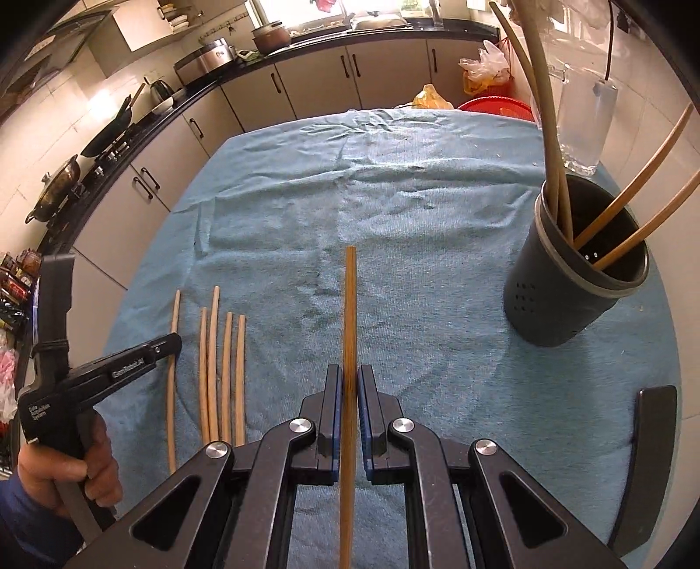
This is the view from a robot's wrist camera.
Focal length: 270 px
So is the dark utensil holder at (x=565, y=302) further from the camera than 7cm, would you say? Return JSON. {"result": true}
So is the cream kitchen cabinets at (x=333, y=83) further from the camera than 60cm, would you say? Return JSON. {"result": true}
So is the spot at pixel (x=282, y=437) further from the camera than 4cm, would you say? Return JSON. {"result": true}
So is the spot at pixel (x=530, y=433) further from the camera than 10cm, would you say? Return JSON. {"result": true}
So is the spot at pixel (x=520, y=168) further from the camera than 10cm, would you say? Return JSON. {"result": true}
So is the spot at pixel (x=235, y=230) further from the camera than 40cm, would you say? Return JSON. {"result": false}
